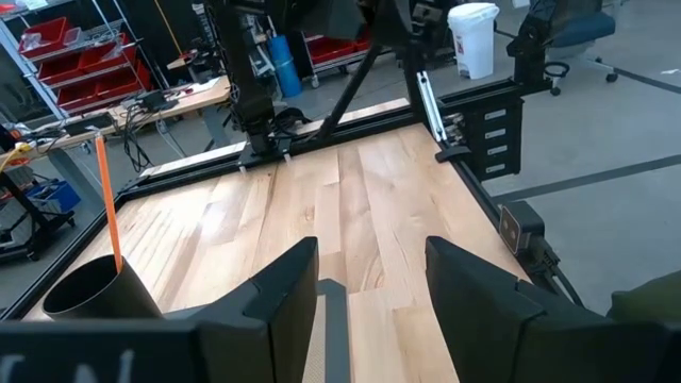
How far off is the orange straw from the hand's fingertips in cm? Answer in JSON.
=> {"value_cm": 30.6}
